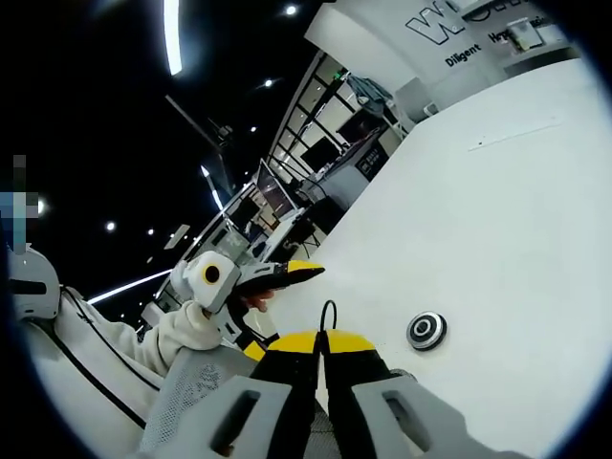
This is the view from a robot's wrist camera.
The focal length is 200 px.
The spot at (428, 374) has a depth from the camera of 5.5 in.
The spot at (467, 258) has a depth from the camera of 8.0 in.
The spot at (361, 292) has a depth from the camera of 13.1 in.
